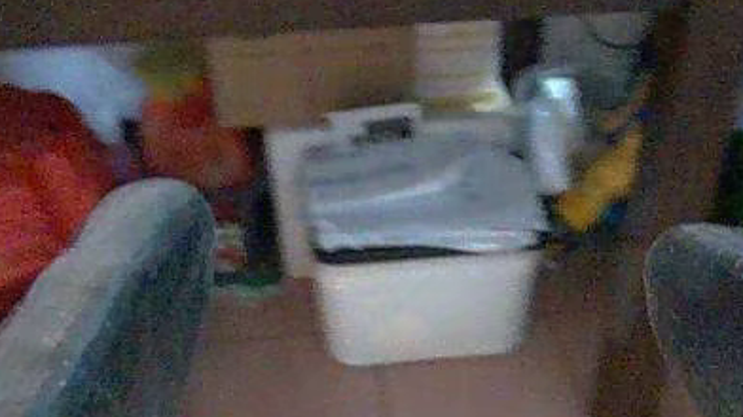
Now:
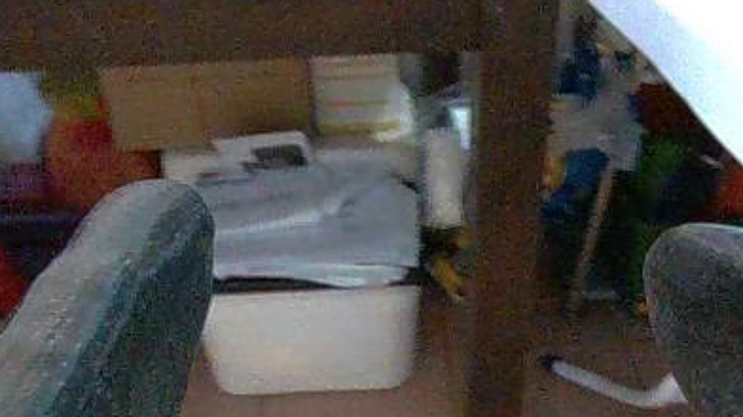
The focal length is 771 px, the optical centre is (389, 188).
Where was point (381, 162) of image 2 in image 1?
[484, 132]
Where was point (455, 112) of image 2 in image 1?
[548, 83]
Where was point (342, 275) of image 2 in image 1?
[476, 241]
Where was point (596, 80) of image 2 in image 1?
hidden
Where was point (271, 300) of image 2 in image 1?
[401, 269]
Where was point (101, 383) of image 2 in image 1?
on the gripper
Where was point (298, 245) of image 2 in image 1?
[425, 214]
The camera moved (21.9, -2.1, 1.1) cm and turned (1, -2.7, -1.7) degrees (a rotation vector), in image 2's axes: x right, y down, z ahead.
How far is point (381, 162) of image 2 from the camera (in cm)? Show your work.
Match in image 1: (484, 132)
Lens distortion: small
With the camera's turn undone = (484, 132) rotated by (-1, 2.7, 1.7) degrees = (522, 149)
Shift in x = 522 - 381 = 141 px
Pixels from centre = 522 - 389 = 133 px
Depth = (focal length · move right - pixels from centre · move ahead) / shift = (771 · 21.9 - 133 · 1.1) / 141 = (16884.9 - 146.3) / 141 = 16738.6 / 141 = 118.7 cm
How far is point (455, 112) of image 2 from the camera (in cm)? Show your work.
Match in image 1: (548, 83)
Lens distortion: small
With the camera's turn undone = (548, 83) rotated by (-1, 2.7, 1.7) degrees = (589, 101)
Shift in x = 589 - 455 = 134 px
Pixels from centre = 589 - 389 = 200 px
Depth = (focal length · move right - pixels from centre · move ahead) / shift = (771 · 21.9 - 200 · 1.1) / 134 = (16884.9 - 220) / 134 = 16664.9 / 134 = 124.4 cm
